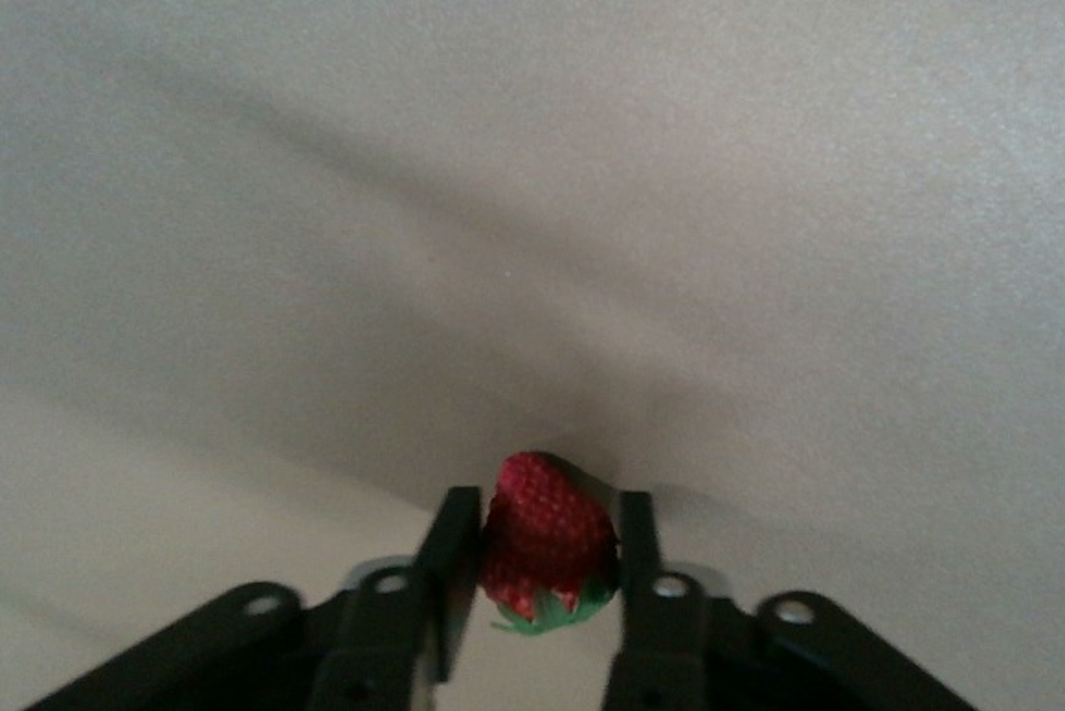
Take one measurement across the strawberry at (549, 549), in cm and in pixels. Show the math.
Actual size ~ 3.4 cm
Endpoints: (549, 460), (549, 629)
Apparent size = 629 - 460 = 169 px
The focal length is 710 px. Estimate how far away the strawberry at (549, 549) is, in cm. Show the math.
Depth = focal length * actual size / apparent size = 710 * 3.4 / 169 = 14.3 cm
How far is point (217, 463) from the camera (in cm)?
17.6
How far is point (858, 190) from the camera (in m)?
0.139
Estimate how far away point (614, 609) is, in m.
0.175
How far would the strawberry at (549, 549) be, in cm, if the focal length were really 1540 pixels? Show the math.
Depth = focal length * actual size / apparent size = 1540 * 3.4 / 169 = 31.0 cm
